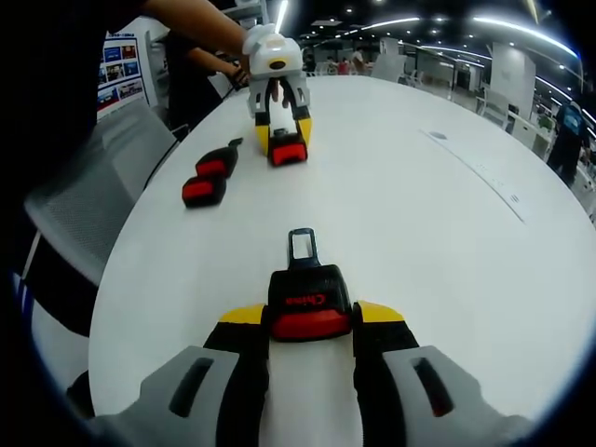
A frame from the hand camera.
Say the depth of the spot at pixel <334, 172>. 0.264m
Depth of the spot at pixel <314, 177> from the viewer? 0.259m
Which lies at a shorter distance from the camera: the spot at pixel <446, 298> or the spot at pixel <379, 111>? the spot at pixel <446, 298>
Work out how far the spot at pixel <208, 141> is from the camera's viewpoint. 0.443m
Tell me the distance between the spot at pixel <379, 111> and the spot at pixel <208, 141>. 0.474m
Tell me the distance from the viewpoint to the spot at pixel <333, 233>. 0.189m
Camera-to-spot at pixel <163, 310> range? 0.136m
